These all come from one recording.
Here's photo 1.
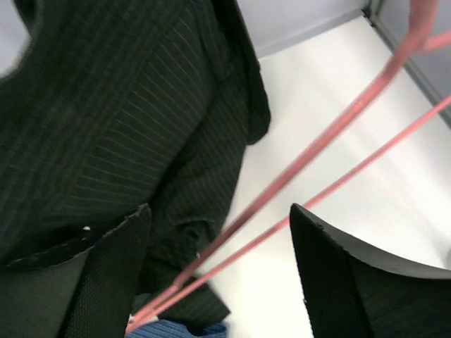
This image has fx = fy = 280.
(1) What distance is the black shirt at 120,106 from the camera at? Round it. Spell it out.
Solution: eleven inches
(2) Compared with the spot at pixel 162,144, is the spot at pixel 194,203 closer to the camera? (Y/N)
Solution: N
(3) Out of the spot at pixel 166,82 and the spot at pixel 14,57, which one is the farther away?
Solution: the spot at pixel 14,57
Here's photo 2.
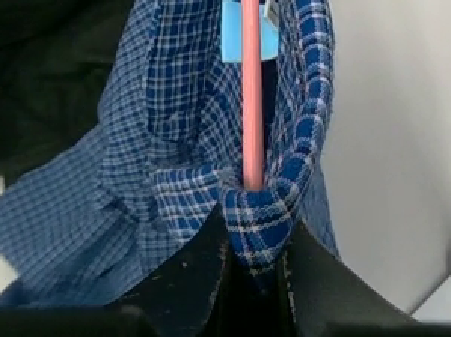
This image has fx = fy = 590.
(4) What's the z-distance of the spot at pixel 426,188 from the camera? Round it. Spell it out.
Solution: twenty-three inches
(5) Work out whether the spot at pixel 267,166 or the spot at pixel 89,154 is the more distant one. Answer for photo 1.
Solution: the spot at pixel 267,166
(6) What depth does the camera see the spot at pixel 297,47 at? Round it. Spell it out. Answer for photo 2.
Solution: five inches
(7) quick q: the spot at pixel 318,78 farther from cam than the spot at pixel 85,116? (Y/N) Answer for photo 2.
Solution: N
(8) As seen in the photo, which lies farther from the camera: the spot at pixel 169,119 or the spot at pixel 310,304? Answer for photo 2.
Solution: the spot at pixel 169,119
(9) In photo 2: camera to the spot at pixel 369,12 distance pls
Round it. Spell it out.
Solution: twenty-six inches
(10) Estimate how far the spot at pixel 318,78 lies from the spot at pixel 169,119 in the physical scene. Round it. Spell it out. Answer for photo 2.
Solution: three inches
